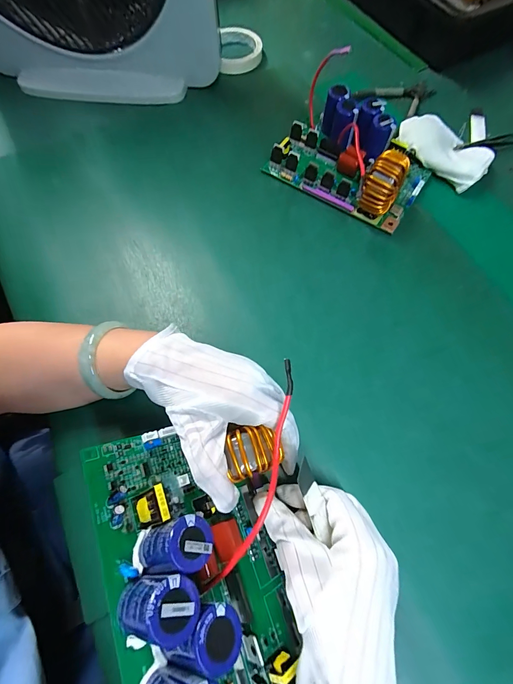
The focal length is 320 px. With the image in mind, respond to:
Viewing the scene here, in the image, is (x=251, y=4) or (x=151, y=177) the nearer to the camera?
(x=151, y=177)

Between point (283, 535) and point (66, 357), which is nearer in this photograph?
point (283, 535)

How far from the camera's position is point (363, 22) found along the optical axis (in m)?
0.561

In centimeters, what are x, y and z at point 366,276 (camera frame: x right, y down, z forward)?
(13.0, -7.7, 37.3)

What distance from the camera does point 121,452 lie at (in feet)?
0.784

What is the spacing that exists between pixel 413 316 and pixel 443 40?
0.457 m

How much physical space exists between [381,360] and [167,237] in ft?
0.979

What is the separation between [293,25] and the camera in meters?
0.590

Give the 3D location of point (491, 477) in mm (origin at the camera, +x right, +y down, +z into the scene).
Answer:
(221, 127, 297)

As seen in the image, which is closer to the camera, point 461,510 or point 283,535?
point 283,535

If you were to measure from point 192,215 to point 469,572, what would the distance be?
470 millimetres

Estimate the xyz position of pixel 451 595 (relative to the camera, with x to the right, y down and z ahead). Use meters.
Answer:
(0.163, 0.212, 0.265)

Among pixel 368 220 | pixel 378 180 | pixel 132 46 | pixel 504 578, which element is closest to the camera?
pixel 504 578

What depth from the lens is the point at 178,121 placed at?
1.548ft

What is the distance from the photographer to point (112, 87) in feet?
1.573

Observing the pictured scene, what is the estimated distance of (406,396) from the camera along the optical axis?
33.1cm

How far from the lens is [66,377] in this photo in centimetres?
27.5

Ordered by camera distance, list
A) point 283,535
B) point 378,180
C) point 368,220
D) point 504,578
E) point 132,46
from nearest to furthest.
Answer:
point 283,535
point 504,578
point 378,180
point 368,220
point 132,46

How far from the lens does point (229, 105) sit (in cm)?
47.7

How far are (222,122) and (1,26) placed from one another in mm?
307

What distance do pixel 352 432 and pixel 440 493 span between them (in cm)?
9.1

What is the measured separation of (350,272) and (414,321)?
9.1 centimetres

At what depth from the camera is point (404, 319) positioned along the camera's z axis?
357 mm
